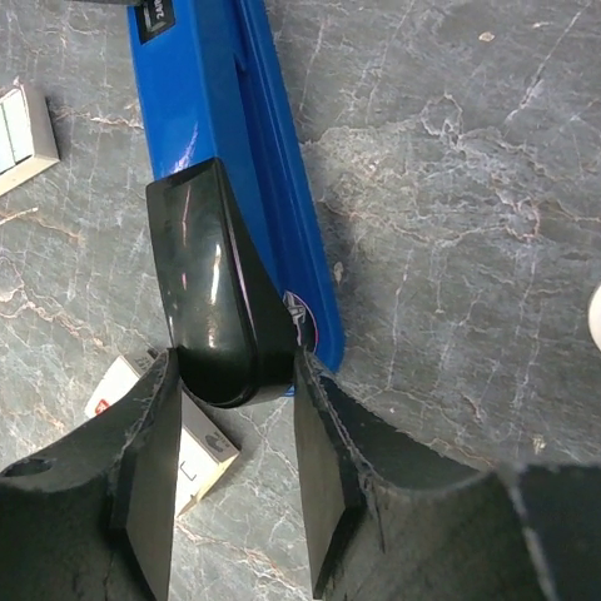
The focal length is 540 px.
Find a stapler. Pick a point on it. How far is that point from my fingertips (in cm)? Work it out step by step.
Where the fingertips would meet: pixel (240, 363), depth ≈ 15.0 cm
Stapler: pixel (243, 274), depth ≈ 13.2 cm
Forward = object depth − fingertip depth = 13.2 − 15.0 = -1.8 cm
Right of the fingertips ≈ 0.1 cm
Down from the fingertips ≈ -2.3 cm
Distance = √(forward² + right² + down²) = √((-1.8)² + 0.1² + (-2.3)²) = 2.9 cm
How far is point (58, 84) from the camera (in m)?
0.22
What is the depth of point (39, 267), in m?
0.24
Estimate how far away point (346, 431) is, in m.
0.09
